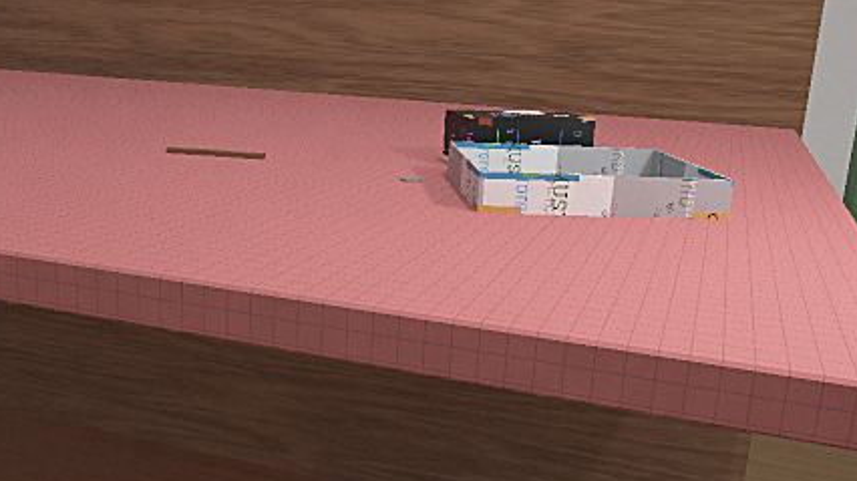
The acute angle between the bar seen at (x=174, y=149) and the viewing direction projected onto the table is 84°.
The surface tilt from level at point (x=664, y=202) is 90°.
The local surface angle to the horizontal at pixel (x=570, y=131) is 90°.
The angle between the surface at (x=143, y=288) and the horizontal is 90°.
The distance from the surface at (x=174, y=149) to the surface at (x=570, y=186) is 40 centimeters.
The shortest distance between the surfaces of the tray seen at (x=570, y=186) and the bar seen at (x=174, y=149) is 18 centimeters.
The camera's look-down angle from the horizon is 13°.
